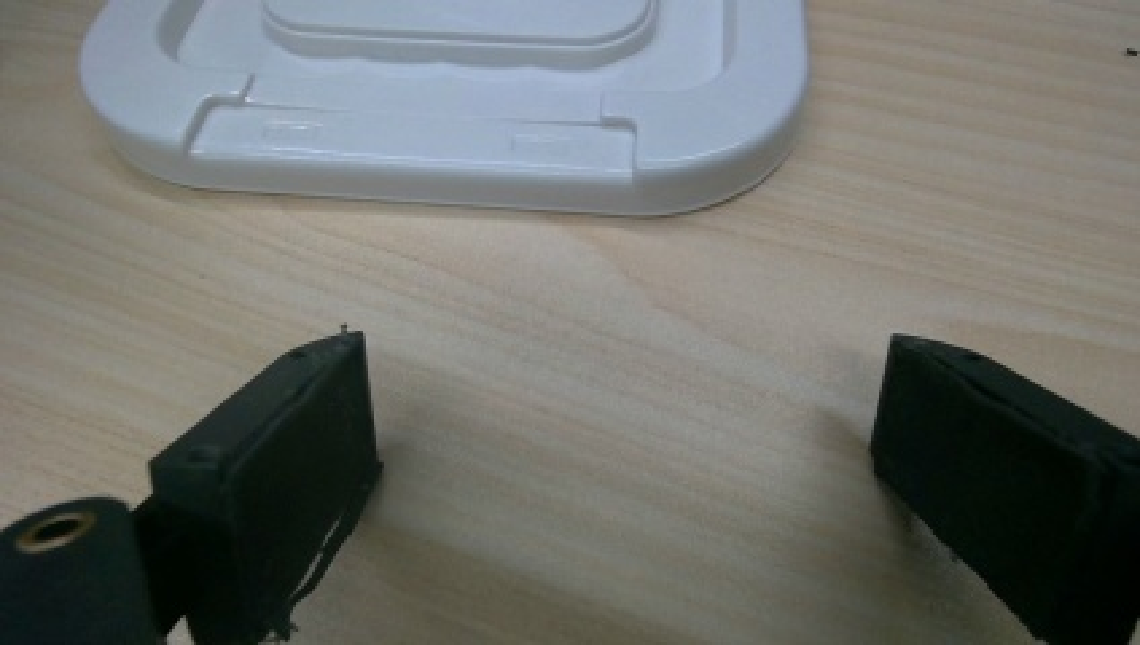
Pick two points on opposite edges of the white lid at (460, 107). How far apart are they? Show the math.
True size ≈ 14.9 cm
Endpoints: (98, 107), (799, 107)
Size in the image = 799 − 98 = 701 px
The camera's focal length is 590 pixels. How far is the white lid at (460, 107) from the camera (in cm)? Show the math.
Depth = focal length × true size ÷ size in the image = 590 × 14.9 ÷ 701 = 12.5 cm
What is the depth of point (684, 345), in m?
0.110
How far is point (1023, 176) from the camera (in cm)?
12.9
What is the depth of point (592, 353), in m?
0.110
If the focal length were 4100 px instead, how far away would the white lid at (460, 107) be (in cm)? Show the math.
Depth = focal length × true size ÷ size in the image = 4100 × 14.9 ÷ 701 = 87.1 cm
